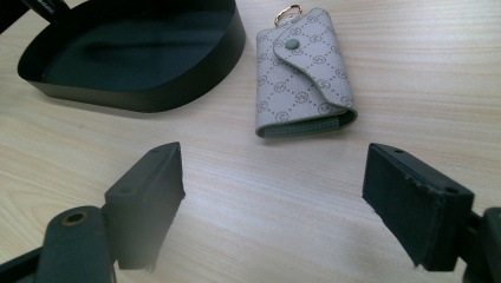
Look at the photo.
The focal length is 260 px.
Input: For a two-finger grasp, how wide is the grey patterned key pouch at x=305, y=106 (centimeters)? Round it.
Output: 6
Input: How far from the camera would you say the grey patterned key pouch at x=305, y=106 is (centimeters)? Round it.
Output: 16
